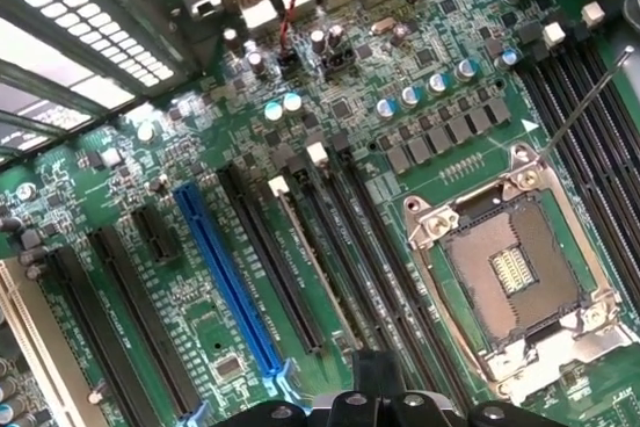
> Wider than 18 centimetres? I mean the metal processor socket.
No
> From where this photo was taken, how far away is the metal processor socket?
About 21.0 centimetres.
